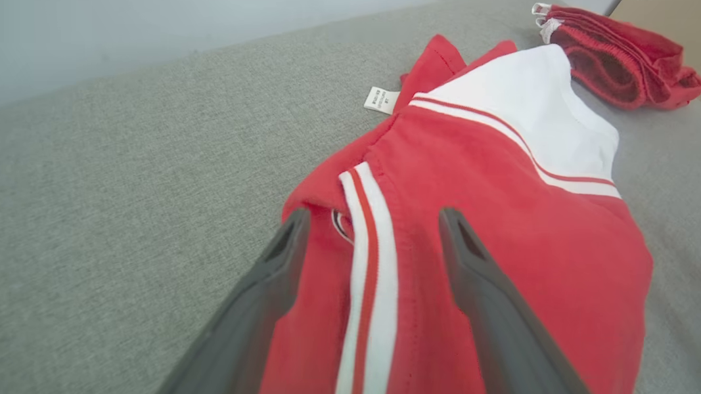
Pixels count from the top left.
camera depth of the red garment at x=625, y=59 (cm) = 28
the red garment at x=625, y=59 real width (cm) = 7
